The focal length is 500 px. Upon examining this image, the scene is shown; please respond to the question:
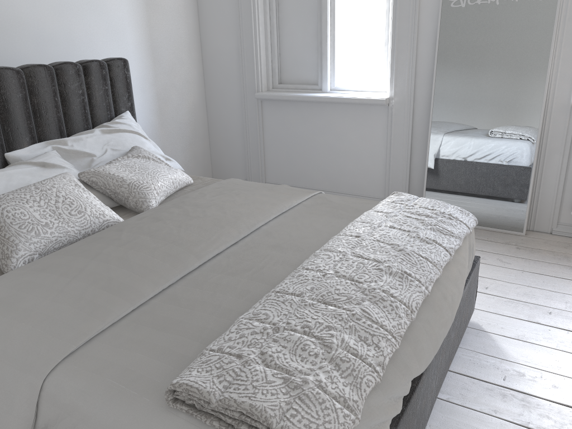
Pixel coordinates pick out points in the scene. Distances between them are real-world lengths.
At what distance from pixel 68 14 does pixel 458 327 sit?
9.38 feet

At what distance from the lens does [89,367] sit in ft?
3.94

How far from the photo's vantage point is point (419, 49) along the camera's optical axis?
3266 mm

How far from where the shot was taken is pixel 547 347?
2.08 m

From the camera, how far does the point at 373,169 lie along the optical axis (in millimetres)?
3704

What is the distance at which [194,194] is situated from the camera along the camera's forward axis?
2.25 meters

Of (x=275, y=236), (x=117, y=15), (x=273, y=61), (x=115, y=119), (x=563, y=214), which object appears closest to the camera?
(x=275, y=236)

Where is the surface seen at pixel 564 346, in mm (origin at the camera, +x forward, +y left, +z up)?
(2084, -1171, -561)

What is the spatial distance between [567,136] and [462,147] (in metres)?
0.60

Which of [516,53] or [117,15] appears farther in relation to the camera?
[117,15]

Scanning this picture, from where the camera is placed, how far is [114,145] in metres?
2.64

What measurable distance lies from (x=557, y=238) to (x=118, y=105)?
2800 mm

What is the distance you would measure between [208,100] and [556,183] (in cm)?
276

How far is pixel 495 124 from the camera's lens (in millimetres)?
3097

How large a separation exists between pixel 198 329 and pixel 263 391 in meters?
0.36

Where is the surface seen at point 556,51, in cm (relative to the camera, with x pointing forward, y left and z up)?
(286, -156, 93)

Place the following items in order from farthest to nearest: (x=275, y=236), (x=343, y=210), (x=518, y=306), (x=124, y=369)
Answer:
1. (x=518, y=306)
2. (x=343, y=210)
3. (x=275, y=236)
4. (x=124, y=369)

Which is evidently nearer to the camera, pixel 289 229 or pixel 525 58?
pixel 289 229

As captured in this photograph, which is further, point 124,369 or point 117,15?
point 117,15

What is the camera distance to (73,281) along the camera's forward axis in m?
1.51

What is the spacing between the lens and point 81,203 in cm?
197

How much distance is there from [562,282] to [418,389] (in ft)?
5.18

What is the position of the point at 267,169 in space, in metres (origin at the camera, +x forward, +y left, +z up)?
(4.20, 0.15, 0.37)
